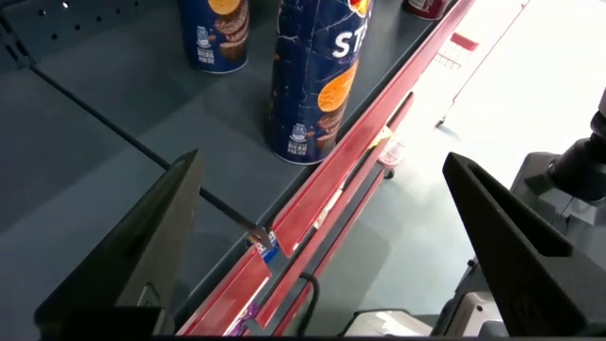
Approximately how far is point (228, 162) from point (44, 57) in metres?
0.23

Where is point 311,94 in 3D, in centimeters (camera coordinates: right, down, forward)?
(0.6, -6.0, 22.4)

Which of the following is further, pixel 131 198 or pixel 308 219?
pixel 308 219

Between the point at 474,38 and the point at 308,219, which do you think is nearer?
the point at 308,219

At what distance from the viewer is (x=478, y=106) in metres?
1.88

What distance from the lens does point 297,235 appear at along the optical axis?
0.28 metres

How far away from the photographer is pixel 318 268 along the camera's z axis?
3.544 ft

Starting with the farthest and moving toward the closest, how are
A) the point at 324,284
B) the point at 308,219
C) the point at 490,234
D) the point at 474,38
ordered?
the point at 324,284, the point at 474,38, the point at 308,219, the point at 490,234

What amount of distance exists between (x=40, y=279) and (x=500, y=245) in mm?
262

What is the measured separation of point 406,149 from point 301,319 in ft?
3.12

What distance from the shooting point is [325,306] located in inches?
43.99

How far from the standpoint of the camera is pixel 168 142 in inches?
11.10

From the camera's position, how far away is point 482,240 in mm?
105

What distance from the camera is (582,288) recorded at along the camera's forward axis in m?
0.07

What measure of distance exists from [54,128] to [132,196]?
0.10m

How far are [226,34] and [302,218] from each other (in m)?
0.19

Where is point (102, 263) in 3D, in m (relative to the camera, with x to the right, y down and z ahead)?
(-0.047, 0.020, 0.073)

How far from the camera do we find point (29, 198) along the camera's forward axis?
23.5 cm

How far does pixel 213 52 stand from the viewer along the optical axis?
0.32 meters

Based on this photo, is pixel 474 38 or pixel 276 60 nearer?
pixel 276 60

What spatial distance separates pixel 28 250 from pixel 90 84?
171mm

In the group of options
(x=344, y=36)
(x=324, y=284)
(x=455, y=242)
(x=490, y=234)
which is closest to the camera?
(x=490, y=234)

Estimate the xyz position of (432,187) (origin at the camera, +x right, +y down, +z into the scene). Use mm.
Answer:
(628, 45, 1523)
